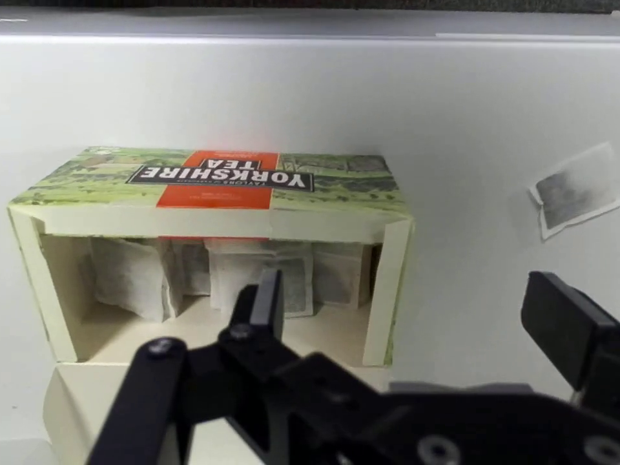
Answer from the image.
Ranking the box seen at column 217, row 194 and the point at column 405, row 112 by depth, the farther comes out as the point at column 405, row 112.
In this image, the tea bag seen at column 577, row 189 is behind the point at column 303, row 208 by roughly 13.8 cm.
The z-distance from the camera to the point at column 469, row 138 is 39.3 cm.
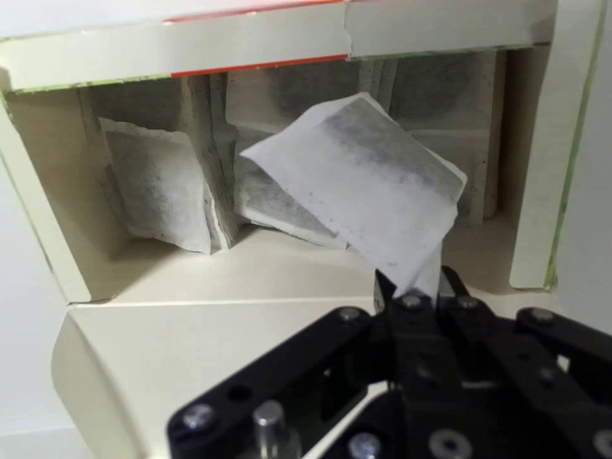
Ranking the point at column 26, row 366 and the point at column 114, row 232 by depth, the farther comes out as the point at column 26, row 366.
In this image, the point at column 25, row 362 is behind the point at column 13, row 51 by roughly 26.1 cm.
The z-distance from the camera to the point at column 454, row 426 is 7.5 cm.
